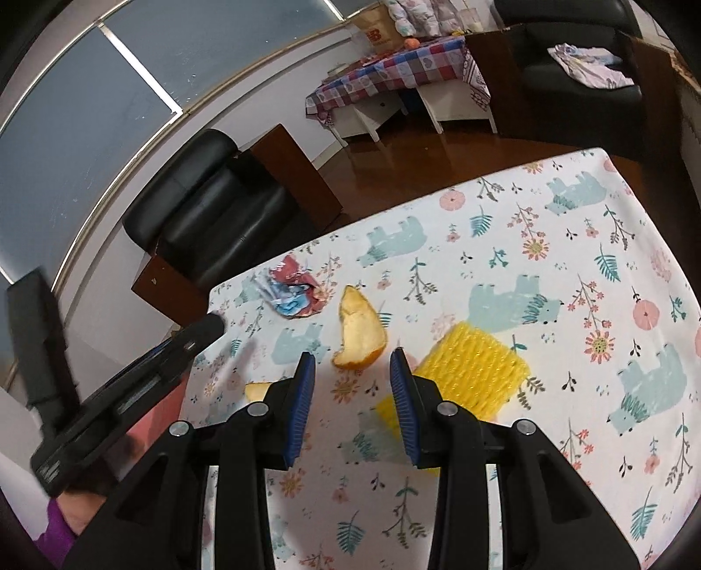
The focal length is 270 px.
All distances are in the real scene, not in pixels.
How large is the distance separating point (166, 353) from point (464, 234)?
0.726 feet

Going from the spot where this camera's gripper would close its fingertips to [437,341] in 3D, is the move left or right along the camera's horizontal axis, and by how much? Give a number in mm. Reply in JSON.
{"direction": "right", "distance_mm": 54}

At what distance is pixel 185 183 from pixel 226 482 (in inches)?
62.45

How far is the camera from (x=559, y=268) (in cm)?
14.2

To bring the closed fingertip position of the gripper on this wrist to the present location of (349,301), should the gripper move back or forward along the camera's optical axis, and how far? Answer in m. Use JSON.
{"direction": "forward", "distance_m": 0.070}

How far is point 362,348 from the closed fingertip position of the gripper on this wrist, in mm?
47

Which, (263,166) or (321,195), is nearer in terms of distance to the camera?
(263,166)

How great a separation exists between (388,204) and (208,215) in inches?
36.88

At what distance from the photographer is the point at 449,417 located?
0.246 ft

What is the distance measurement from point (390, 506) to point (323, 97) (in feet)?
6.668

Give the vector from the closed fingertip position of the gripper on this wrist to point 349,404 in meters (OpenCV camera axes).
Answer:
(-0.002, 0.043, 0.045)

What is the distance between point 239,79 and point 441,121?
1.330m

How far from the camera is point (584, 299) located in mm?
122

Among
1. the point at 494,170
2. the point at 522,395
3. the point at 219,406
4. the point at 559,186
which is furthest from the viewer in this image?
the point at 494,170

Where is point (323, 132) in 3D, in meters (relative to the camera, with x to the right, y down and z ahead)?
(-0.216, -1.220, 1.850)

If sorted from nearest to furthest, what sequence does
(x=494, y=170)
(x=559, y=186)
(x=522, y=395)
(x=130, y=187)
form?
(x=522, y=395), (x=559, y=186), (x=494, y=170), (x=130, y=187)

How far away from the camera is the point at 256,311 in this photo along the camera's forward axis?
295 mm

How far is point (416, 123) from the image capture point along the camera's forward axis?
1.568m

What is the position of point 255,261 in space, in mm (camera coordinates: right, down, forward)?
(-398, -116, 1069)

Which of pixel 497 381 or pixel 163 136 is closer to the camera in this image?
pixel 497 381

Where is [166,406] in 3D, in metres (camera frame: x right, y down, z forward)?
(-0.235, 0.149, 0.259)

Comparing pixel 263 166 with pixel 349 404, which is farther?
pixel 263 166

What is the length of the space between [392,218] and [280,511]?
0.267 metres

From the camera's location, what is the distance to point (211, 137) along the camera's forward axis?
48.34 inches

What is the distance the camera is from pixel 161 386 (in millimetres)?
103

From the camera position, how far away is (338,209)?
1275 mm

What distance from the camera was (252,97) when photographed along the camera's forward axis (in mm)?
1399
